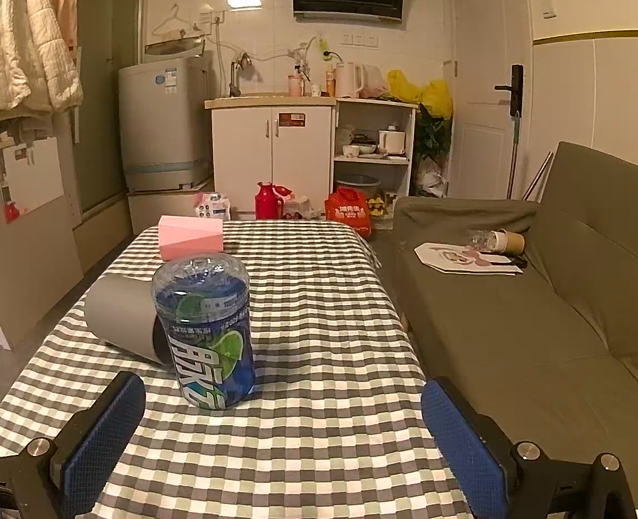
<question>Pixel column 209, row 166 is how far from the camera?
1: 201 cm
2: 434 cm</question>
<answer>1</answer>
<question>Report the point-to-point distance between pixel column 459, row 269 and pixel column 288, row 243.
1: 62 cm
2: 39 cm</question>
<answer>1</answer>
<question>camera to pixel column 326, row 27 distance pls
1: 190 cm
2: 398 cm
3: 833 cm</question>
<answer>1</answer>
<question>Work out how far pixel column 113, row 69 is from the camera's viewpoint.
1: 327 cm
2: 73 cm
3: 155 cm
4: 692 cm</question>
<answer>3</answer>
